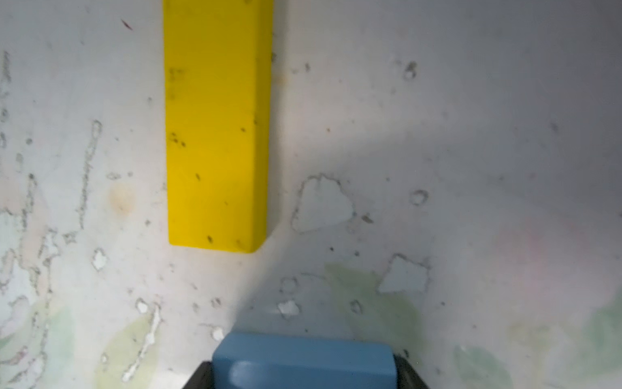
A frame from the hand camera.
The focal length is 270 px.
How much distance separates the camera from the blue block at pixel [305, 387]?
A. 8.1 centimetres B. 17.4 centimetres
A. 8.1 centimetres
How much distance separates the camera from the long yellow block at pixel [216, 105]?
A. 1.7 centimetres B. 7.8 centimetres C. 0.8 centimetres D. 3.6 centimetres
B. 7.8 centimetres
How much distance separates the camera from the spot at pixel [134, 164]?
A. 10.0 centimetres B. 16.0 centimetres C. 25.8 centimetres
A. 10.0 centimetres
